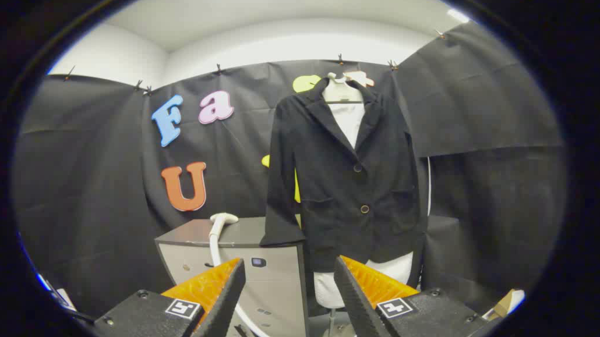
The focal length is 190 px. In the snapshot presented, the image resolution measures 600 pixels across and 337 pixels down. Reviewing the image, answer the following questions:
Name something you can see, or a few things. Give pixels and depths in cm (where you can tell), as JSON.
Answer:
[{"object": "white shirt", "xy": [349, 118], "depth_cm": 38.0}, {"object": "black cloth wall", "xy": [88, 167]}]

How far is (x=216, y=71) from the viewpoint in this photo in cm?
70.7

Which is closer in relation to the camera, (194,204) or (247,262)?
(247,262)

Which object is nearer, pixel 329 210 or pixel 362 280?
pixel 362 280

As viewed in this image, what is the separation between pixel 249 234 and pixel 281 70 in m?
0.757

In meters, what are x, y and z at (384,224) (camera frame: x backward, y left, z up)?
(-0.327, -0.165, -0.118)

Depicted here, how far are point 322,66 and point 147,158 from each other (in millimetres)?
905

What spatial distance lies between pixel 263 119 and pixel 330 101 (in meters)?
0.398

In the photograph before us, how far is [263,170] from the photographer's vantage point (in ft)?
2.295

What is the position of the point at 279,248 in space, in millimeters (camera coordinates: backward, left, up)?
(-321, 36, -168)

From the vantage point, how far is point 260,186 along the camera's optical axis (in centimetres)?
70.3

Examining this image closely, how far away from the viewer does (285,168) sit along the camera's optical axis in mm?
375

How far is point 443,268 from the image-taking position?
0.543m

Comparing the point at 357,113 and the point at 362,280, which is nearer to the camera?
the point at 362,280

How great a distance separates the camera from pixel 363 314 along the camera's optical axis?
0.061m

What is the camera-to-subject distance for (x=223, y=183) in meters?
0.695

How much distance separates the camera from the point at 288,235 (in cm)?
32.6

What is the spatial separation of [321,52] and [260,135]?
1.903ft
